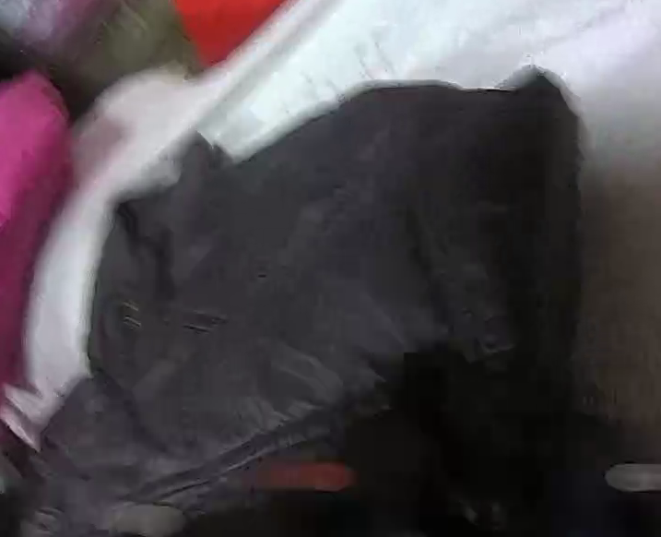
In terms of distance to the camera, which is greater: point 609,237 or point 589,467? Use a full sentence.
=> Depth comparison of point 609,237 and point 589,467: the farther is point 609,237.
Depth of point 27,35 from the viewer? Use mm. Use a full sentence.
=> As far as I can tell, point 27,35 is 768 mm from the camera.
distance camera point 625,52
Use mm. Use a full sentence.
=> The estimated depth of point 625,52 from the camera is 157 mm.
Is point 550,142 or is point 140,99 the farther one from the camera? Use a full sentence.
=> Seen from the camera, of point 550,142 and point 140,99 the further one is point 140,99.
Find the depth of point 461,173. Use mm. Tell me briefly.
=> Measured from the camera, point 461,173 is 125 mm away.
